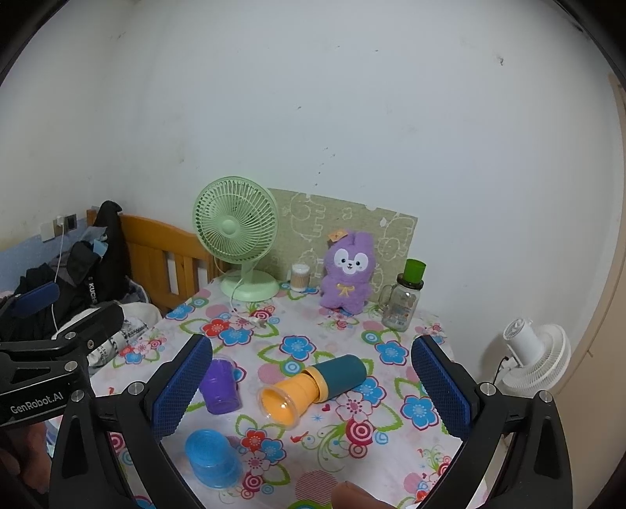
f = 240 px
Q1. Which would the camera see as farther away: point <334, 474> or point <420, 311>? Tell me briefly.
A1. Checking point <334, 474> against point <420, 311>, the farther from the camera turns out to be point <420, 311>.

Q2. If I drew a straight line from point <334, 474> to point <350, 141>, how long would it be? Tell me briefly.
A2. The direct distance between point <334, 474> and point <350, 141> works out to 73 cm.

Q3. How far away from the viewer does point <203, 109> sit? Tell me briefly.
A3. Along the camera's viewing axis, point <203, 109> is 62 cm out.

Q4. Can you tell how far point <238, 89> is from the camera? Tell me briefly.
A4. The depth of point <238, 89> is 58 cm.

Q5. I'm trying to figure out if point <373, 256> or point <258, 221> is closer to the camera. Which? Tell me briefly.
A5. In the depth comparison of point <373, 256> and point <258, 221>, the closer one is point <258, 221>.

